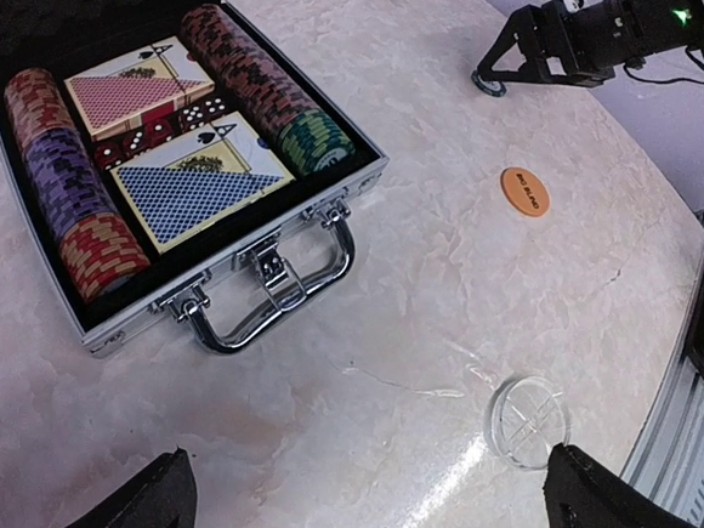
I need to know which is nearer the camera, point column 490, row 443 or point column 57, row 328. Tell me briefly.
Point column 57, row 328, I think.
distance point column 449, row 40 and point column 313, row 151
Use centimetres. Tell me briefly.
Somewhere around 28.8 cm.
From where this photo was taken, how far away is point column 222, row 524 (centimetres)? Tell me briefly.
Somewhere near 17.7 cm.
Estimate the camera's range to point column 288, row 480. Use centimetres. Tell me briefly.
The depth is 19.6 cm.
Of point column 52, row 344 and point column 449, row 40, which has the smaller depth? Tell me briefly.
Point column 52, row 344 is closer.
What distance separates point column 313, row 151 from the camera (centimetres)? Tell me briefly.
The camera is 23.9 cm from point column 313, row 151.
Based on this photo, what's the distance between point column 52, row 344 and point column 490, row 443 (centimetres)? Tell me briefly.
Roughly 25.6 cm in a straight line.
